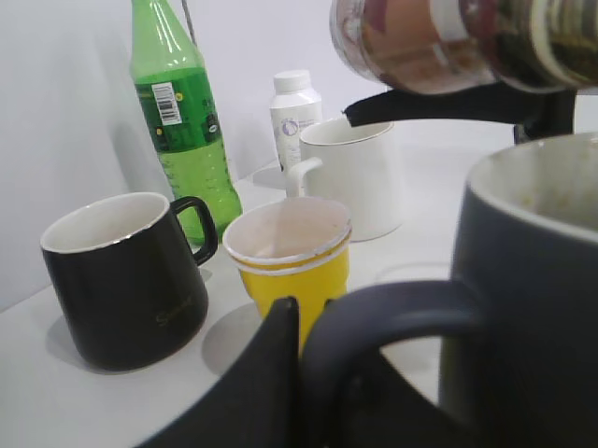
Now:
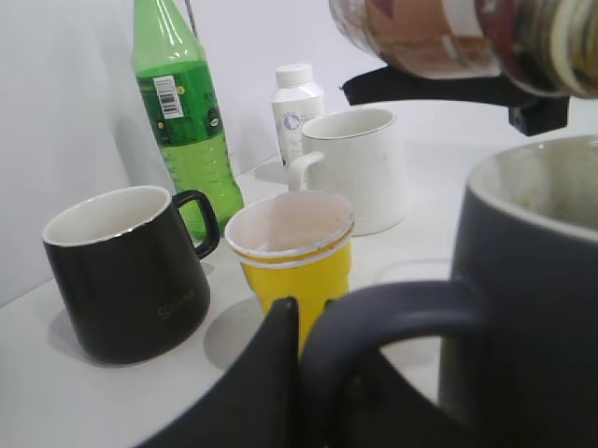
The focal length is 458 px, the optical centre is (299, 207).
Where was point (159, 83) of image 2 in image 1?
[157, 90]
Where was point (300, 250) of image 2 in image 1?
[298, 256]
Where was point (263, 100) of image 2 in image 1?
[261, 106]
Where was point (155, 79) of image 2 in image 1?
[154, 86]
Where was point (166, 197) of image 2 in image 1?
[165, 203]
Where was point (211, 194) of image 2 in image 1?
[209, 200]
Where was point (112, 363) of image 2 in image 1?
[110, 370]
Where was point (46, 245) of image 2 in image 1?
[44, 251]
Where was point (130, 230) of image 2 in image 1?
[128, 236]
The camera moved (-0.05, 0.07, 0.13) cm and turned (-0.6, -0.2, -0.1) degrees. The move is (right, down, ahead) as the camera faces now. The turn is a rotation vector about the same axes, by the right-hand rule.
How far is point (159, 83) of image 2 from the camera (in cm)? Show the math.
Match in image 1: (157, 90)
Lens distortion: small
With the camera's turn undone = (157, 90) rotated by (0.6, 0.2, 0.1) degrees = (159, 85)
Shift in y = 85 - 83 = 2 px, too small to triangulate
Estimated depth: about 37.3 cm
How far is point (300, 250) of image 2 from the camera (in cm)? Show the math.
Match in image 1: (298, 256)
Lens distortion: small
With the camera's turn undone = (298, 256) rotated by (0.6, 0.2, 0.1) degrees = (300, 251)
Shift in y = 251 - 250 = 1 px, too small to triangulate
Estimated depth: about 23.0 cm
